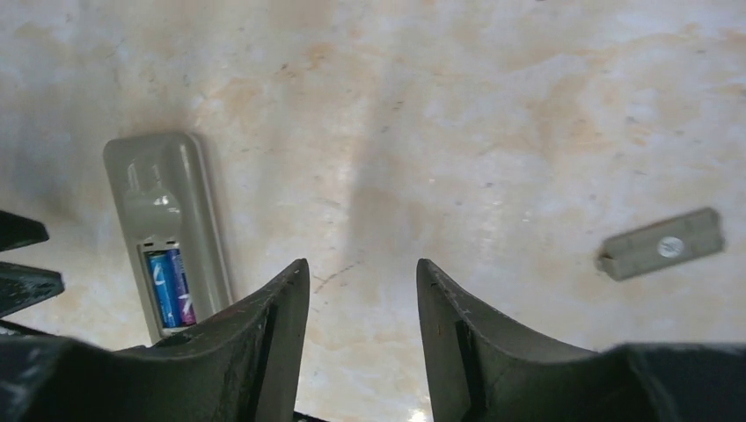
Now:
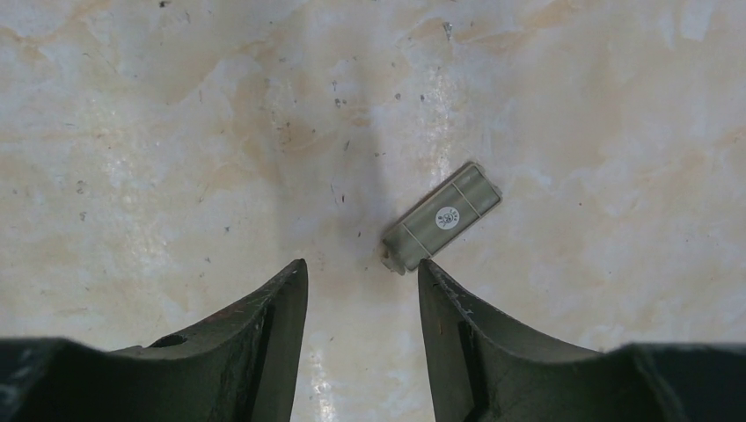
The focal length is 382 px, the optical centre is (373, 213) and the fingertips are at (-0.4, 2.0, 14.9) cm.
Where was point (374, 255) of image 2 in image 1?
[591, 255]
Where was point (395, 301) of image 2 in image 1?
[592, 302]
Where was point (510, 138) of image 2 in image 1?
out of view
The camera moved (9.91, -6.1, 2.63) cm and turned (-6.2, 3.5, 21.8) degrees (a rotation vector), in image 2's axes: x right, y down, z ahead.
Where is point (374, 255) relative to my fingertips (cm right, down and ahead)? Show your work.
Same point in image 1: (591, 255)
Lens distortion: small
With the camera's turn undone = (591, 255) rotated by (6.2, -3.5, -21.8) degrees = (555, 137)
Parallax in x = 555 - 374 = 181 px
Pixels from centre = 555 - 373 = 182 px
Depth = (focal length * move right - pixels from centre * move ahead) / parallax = (382 * 9.91 - 182 * 2.63) / 181 = (3785.62 - 478.66) / 181 = 3306.96 / 181 = 18.3 cm
Right of the camera = (x - centre x) * depth / focal length = (374 - 373) * 18.3 / 382 = 0.0 cm
Down from the camera = (y - centre y) * depth / focal length = (255 - 213) * 18.3 / 382 = 2.0 cm
From the fingertips = (right, down, depth) - fingertips = (0.0, 2.0, 18.3) - (-0.4, 2.0, 14.9) = (0.4, 0.0, 3.4) cm
If I closed now, would that point be between the fingertips? no
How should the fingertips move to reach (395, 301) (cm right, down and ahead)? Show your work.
Same point in image 1: (592, 302)
Lens distortion: small
With the camera's turn undone = (592, 302) rotated by (6.2, -3.5, -21.8) degrees = (570, 179)
Parallax in x = 570 - 395 = 175 px
Pixels from centre = 570 - 373 = 197 px
Depth = (focal length * move right - pixels from centre * move ahead) / parallax = (382 * 9.91 - 197 * 2.63) / 175 = (3785.62 - 518.11) / 175 = 3267.51 / 175 = 18.7 cm
Right of the camera = (x - centre x) * depth / focal length = (395 - 373) * 18.7 / 382 = 1.1 cm
Down from the camera = (y - centre y) * depth / focal length = (301 - 213) * 18.7 / 382 = 4.3 cm
From the fingertips = (right, down, depth) - fingertips = (1.1, 4.3, 18.7) - (-0.4, 2.0, 14.9) = (1.5, 2.3, 3.8) cm
If I closed now, would that point be between the fingertips? no
